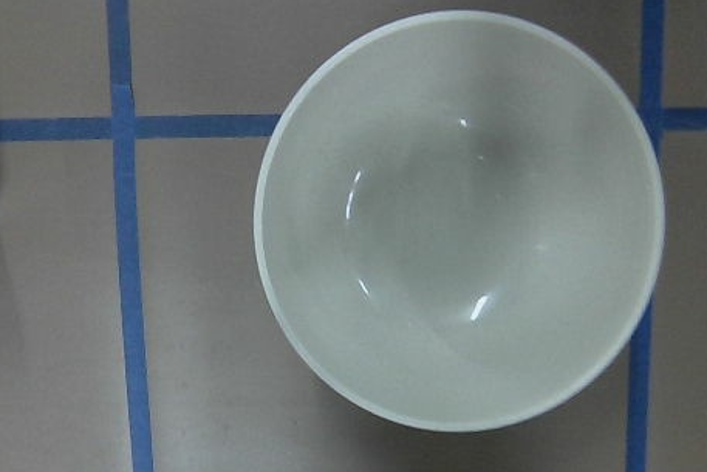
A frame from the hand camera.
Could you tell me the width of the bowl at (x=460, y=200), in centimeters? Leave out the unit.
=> 15.0
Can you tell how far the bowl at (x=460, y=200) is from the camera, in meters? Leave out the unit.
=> 0.332
